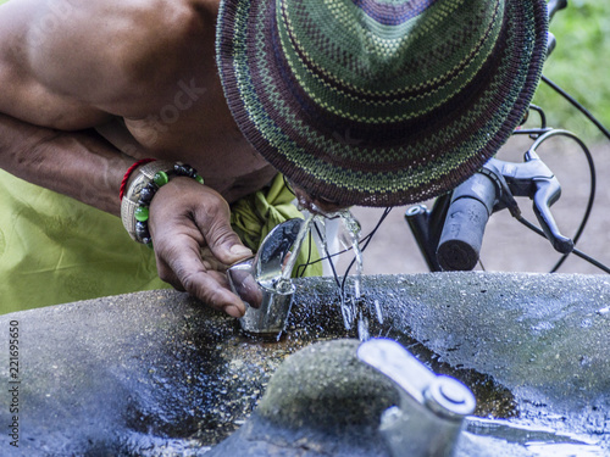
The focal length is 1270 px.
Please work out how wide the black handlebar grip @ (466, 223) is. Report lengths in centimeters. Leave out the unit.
3.3
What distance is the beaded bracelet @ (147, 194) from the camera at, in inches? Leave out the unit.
43.9
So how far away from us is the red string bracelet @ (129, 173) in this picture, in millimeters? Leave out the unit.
1135
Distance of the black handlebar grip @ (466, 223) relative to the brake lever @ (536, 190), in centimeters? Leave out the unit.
8.5
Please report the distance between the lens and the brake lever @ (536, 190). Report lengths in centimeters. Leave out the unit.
110.2
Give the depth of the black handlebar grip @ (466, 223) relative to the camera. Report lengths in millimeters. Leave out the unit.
1057
